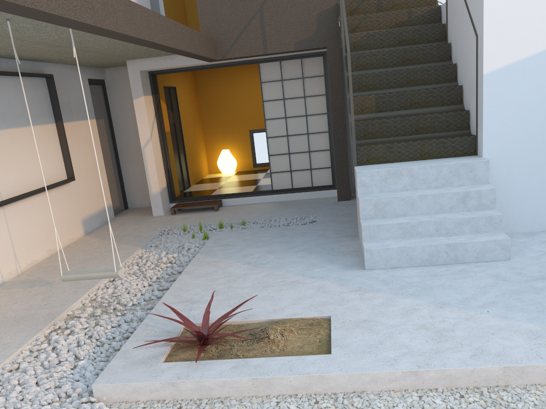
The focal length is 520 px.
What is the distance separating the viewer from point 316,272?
4365 mm

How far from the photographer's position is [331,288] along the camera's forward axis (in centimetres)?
397

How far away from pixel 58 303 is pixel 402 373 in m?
3.08

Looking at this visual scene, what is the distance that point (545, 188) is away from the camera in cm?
475

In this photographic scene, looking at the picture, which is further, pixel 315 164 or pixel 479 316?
pixel 315 164

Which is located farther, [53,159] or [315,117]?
[315,117]

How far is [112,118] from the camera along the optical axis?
8.37 meters

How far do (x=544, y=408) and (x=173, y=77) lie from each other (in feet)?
25.6

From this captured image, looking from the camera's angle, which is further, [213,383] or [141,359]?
[141,359]

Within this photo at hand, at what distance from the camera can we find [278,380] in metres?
2.77

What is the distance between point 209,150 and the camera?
10706mm

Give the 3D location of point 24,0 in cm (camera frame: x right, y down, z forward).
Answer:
(-118, -96, 259)

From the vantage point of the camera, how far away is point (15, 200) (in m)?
5.41

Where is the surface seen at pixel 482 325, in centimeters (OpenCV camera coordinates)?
(126, 73, 309)

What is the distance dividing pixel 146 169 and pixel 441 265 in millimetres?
4792

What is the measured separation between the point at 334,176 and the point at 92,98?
12.2 ft

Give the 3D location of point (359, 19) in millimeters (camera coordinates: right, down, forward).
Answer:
(996, -2117, 6194)

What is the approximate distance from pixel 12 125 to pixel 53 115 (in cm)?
89

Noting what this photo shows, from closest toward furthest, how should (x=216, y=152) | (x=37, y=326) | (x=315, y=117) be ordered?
(x=37, y=326) → (x=315, y=117) → (x=216, y=152)

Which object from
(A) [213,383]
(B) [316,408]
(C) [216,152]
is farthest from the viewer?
(C) [216,152]

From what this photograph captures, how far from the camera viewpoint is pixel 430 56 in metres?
5.74

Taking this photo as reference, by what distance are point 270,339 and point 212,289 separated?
1182mm

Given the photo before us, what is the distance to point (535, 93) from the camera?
181 inches
